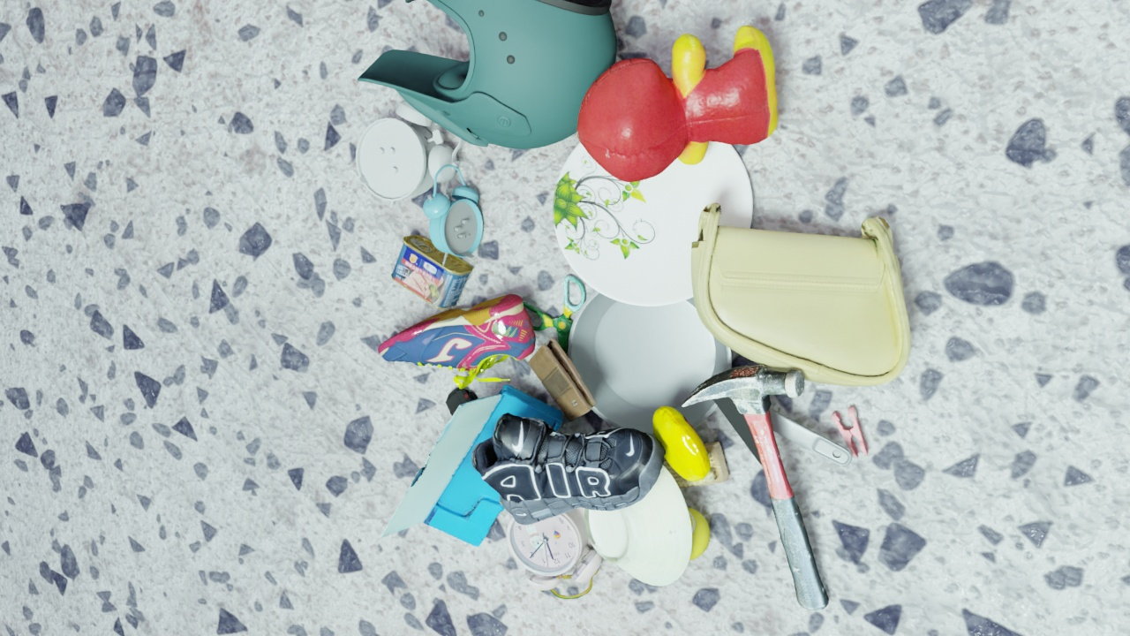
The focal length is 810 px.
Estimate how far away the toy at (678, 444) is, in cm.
92.9
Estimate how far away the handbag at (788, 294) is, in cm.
87.6
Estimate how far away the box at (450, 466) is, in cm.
107.2
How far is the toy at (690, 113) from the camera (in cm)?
85.7
